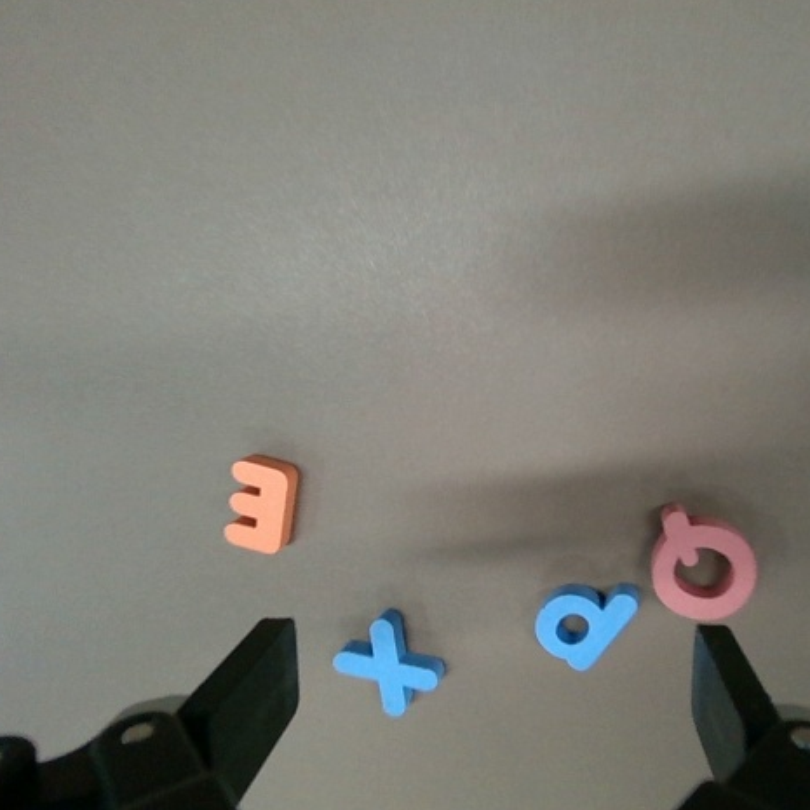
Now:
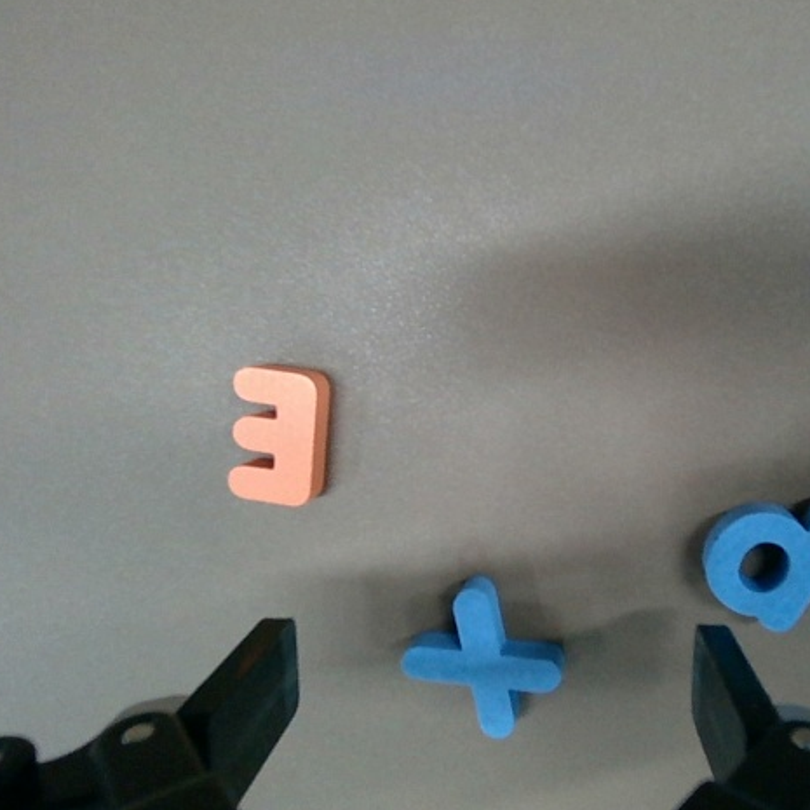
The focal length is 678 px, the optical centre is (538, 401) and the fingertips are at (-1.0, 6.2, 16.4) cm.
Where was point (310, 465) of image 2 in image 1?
[281, 528]
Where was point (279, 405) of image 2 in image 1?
[262, 487]
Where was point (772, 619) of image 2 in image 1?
[576, 662]
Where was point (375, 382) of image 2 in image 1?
[329, 475]
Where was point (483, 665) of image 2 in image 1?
[387, 668]
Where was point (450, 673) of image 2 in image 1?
[365, 671]
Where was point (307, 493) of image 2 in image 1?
[277, 546]
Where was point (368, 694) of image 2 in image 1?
[310, 677]
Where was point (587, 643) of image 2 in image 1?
[457, 662]
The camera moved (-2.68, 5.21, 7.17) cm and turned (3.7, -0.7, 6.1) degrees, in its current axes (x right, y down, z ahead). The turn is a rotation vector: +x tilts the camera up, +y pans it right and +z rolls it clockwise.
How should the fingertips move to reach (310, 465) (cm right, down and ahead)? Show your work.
Match in image 1: (281, 528)
Lens distortion: small
Without the rotation = (281, 528) rotated by (-3.7, 0.7, -6.1) degrees = (304, 600)
Parallax in y = 600 - 465 = 135 px
Pixels from centre = 600 - 401 = 199 px
Depth = (focal length × move down - pixels from centre × move ahead) / parallax = (678 × 5.21 - 199 × 7.17) / 135 = (3532.38 - 1426.83) / 135 = 2105.55 / 135 = 15.6 cm
Right of the camera = (x - centre x) × depth / focal length = (310 - 538) × 15.6 / 678 = -5.2 cm
Down from the camera = (y - centre y) × depth / focal length = (465 - 401) × 15.6 / 678 = 1.5 cm
Offset = (right, down, depth) - fingertips = (-5.2, 1.5, 15.6) - (-1.0, 6.2, 16.4) = (-4.2, -4.7, -0.8) cm
Would closing now pinch that exact spot? no
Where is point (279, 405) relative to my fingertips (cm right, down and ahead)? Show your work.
Match in image 1: (262, 487)
Lens distortion: small
Without the rotation = (262, 487) rotated by (-3.7, 0.7, -6.1) degrees = (282, 560)
Parallax in y = 560 - 405 = 155 px
Pixels from centre = 560 - 401 = 159 px
Depth = (focal length × move down - pixels from centre × move ahead) / parallax = (678 × 5.21 - 159 × 7.17) / 155 = (3532.38 - 1140.03) / 155 = 2392.35 / 155 = 15.4 cm
Right of the camera = (x - centre x) × depth / focal length = (279 - 538) × 15.4 / 678 = -5.9 cm
Down from the camera = (y - centre y) × depth / focal length = (405 - 401) × 15.4 / 678 = 0.1 cm
Offset = (right, down, depth) - fingertips = (-5.9, 0.1, 15.4) - (-1.0, 6.2, 16.4) = (-4.9, -6.1, -1.0) cm
Would closing now pinch that exact spot? no
